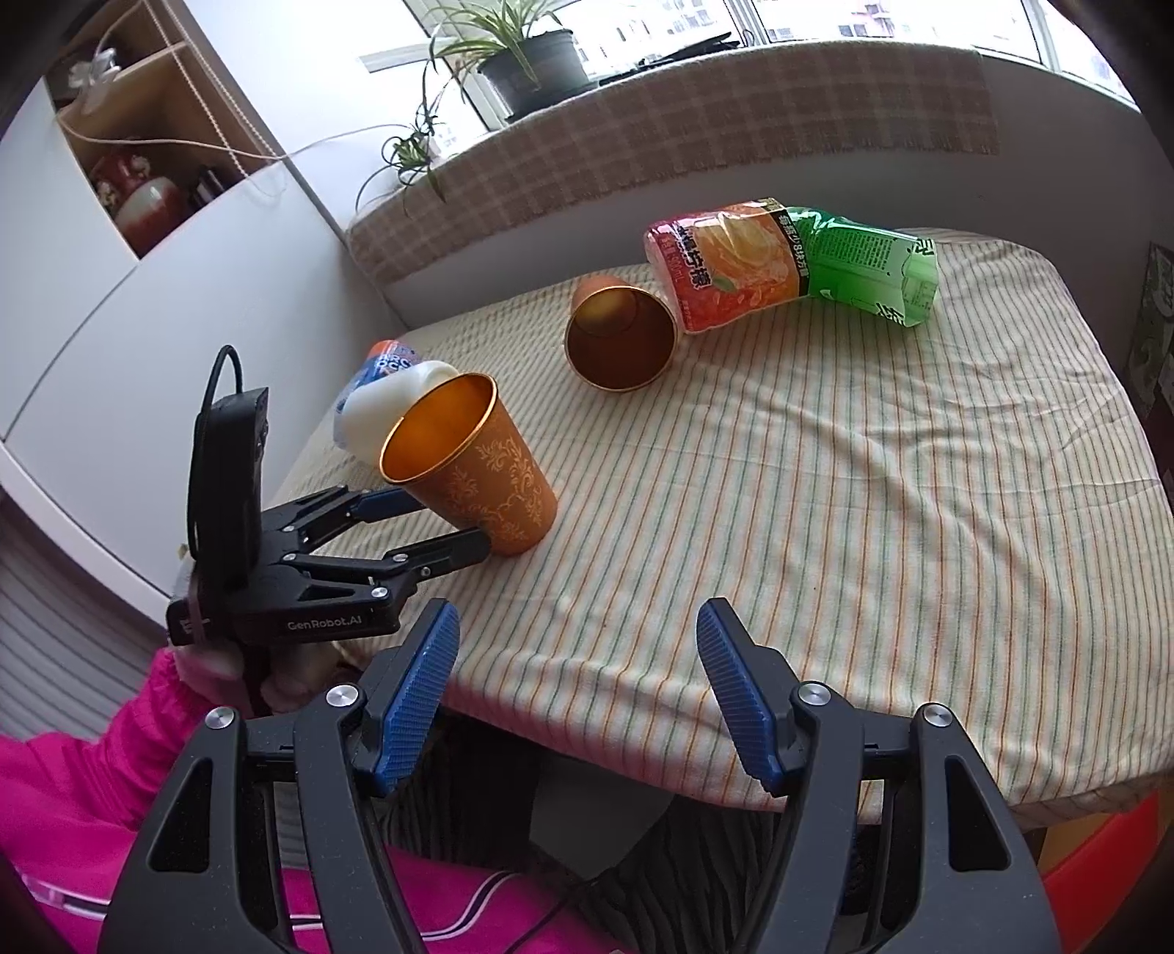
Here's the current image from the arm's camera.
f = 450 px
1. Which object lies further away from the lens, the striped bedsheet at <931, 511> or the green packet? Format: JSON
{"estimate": "green packet"}
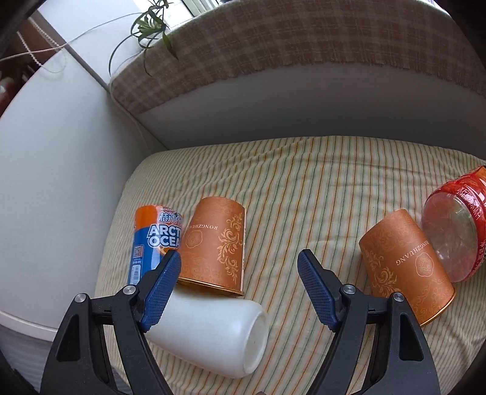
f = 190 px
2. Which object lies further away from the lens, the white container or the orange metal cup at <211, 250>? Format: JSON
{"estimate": "orange metal cup"}
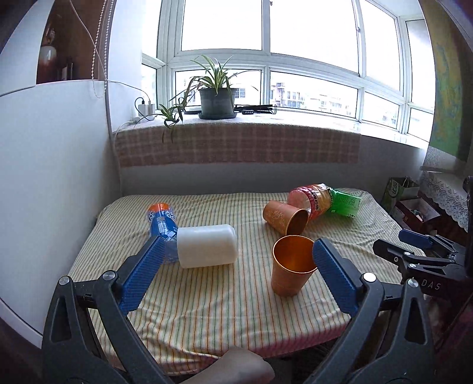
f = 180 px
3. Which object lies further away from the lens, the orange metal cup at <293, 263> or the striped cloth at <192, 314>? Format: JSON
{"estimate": "orange metal cup"}
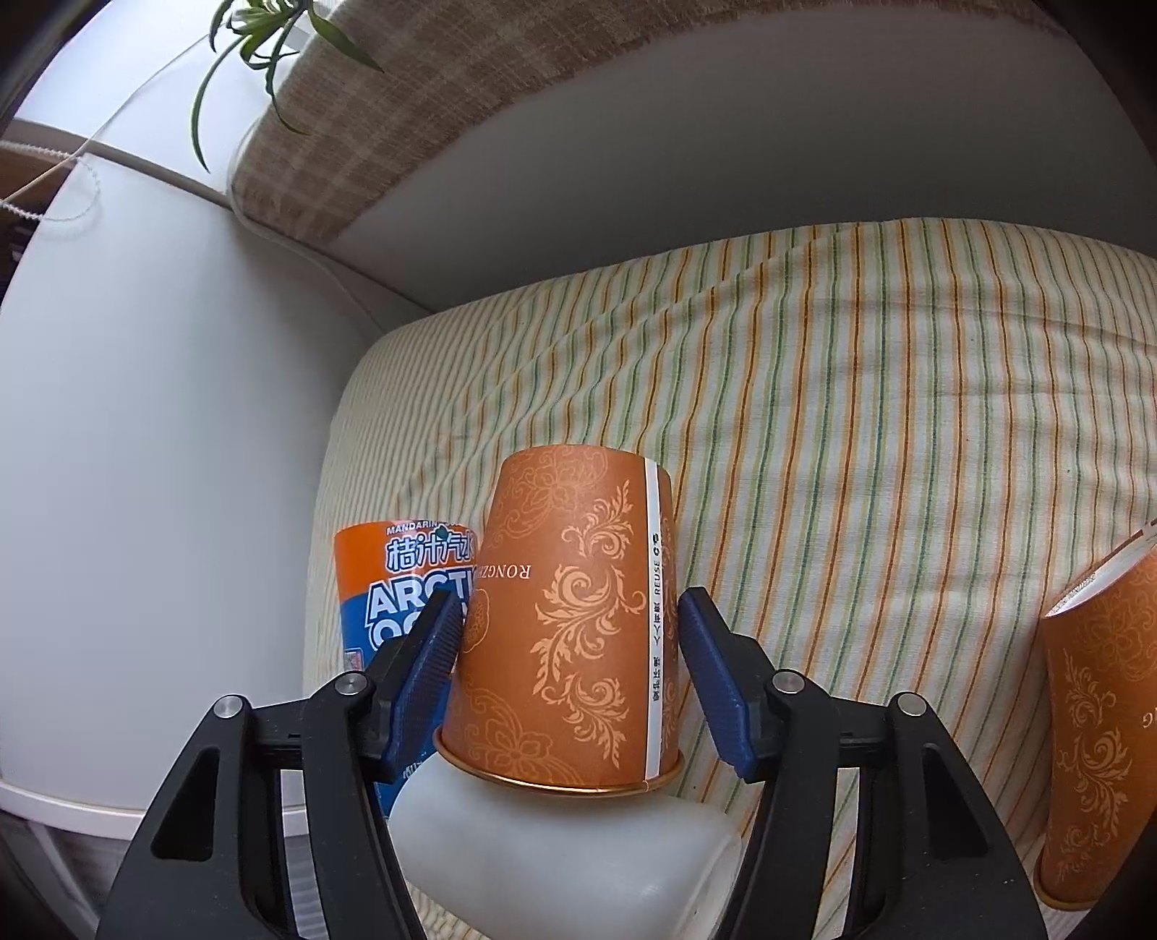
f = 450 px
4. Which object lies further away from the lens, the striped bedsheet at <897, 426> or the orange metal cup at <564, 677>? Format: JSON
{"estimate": "striped bedsheet"}
